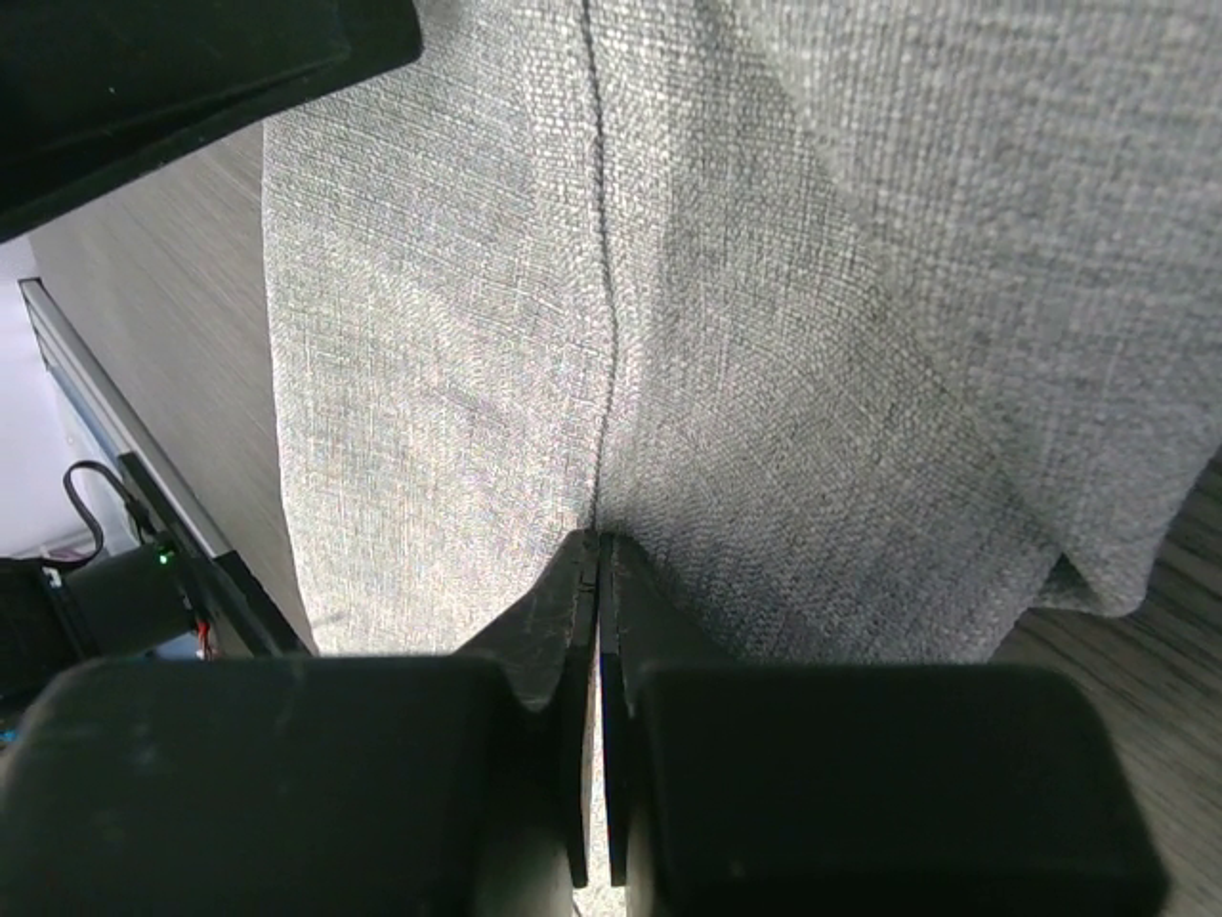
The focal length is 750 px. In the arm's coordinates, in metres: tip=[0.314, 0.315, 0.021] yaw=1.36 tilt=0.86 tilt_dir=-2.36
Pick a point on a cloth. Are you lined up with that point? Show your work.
Cloth: pixel (816, 297)
Going straight down, the gripper lands at: (599, 547)
Offset right in the image ≈ 0.040 m
Offset up in the image ≈ 0.058 m
Image right, in the arm's axes = (cos(yaw), sin(yaw)) = (cos(1.36), sin(1.36)) = (0.209, 0.978)
Image up, in the arm's axes = (-sin(yaw), cos(yaw)) = (-0.978, 0.209)
Move = offset right × image right + offset up × image up = 0.040 × (0.209, 0.978) + 0.058 × (-0.978, 0.209) = (-0.048, 0.051) m
Target = tip + move = (0.314, 0.315) + (-0.048, 0.051) = (0.266, 0.366) m
Length of the move = √((-0.048)² + 0.051²) = 0.070 m
Lined up (within 0.02 m)? 0.070 ≥ 0.02, so no
